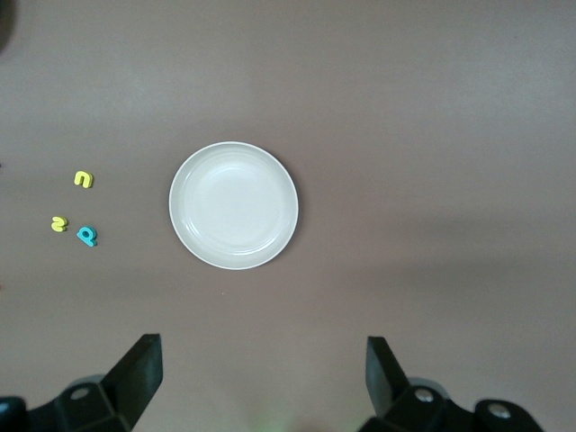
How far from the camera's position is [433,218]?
0.547 metres

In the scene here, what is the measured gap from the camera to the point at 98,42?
513 mm

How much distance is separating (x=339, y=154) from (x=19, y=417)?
0.486 meters

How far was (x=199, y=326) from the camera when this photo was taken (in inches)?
23.88

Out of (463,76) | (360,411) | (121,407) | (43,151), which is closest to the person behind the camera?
(121,407)

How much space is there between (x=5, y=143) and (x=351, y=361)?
0.674m

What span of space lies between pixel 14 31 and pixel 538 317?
3.072ft

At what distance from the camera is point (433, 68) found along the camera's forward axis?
0.501m

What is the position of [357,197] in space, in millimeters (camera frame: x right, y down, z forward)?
(105, -31, 545)

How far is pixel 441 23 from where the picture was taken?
488 millimetres

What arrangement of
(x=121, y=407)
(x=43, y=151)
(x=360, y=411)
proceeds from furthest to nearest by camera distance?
(x=360, y=411)
(x=43, y=151)
(x=121, y=407)

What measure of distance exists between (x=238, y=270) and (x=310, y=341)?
178 mm

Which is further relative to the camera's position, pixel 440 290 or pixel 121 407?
pixel 440 290

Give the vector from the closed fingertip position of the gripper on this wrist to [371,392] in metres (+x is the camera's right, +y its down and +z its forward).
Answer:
(0.043, 0.011, -0.024)

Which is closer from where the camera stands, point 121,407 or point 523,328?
point 121,407

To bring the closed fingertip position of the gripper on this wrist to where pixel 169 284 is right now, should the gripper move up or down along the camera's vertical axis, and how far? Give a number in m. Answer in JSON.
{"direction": "down", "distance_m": 0.055}

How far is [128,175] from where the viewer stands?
55.4 centimetres

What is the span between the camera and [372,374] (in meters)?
0.137

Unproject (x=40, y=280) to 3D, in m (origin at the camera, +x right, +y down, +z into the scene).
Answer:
(-0.435, 0.110, 0.600)

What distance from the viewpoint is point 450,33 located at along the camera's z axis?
0.491 meters

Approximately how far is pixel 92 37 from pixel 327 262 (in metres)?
0.494

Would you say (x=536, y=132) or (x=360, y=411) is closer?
(x=536, y=132)

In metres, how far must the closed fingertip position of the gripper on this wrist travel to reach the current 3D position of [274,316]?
0.445

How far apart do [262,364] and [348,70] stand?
1.665 ft

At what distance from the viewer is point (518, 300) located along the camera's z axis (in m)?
0.569

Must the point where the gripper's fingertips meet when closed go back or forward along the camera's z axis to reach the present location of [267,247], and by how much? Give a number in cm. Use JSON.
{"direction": "forward", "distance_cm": 39.2}

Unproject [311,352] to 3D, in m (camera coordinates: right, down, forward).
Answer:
(0.038, 0.236, 0.607)
